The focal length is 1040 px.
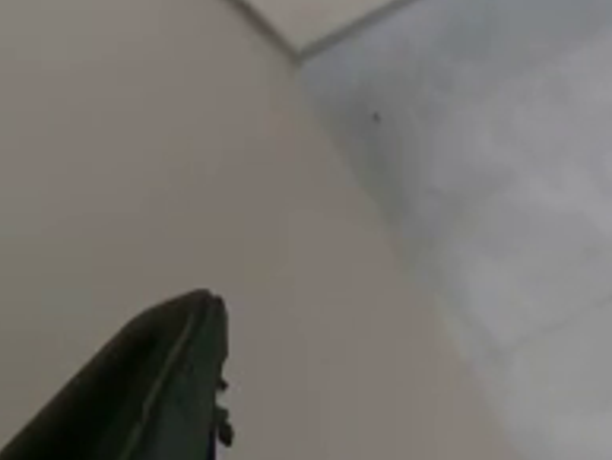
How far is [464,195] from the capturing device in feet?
2.687

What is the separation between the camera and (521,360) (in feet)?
2.543

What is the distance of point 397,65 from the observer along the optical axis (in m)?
0.861

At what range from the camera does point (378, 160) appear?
0.851 m

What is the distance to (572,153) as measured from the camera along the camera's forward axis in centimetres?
79.6

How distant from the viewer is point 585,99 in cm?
80.1

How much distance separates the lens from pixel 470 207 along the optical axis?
81.5cm

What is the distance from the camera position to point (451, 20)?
846 millimetres

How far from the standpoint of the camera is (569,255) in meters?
0.779
